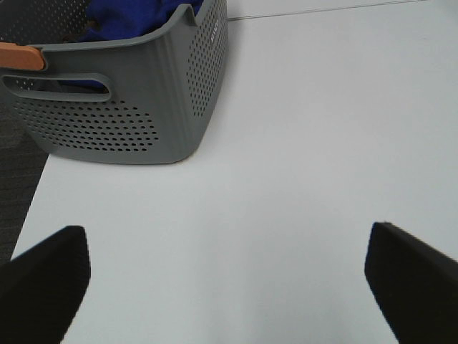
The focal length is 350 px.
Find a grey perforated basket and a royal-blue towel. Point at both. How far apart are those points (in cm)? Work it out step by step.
Grey perforated basket: at (142, 108), depth ≈ 38.2 cm
Royal-blue towel: at (132, 16), depth ≈ 51.3 cm
Gap in the image plane ≈ 15.7 cm
Depth gap = 51.3 - 38.2 = 13.1 cm
Distance = sqrt(gap in the image plane^2 + depth gap^2) = sqrt(15.7^2 + 13.1^2) = 20.4 cm
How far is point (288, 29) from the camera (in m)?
0.655
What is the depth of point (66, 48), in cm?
31.9
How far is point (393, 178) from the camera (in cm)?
42.4
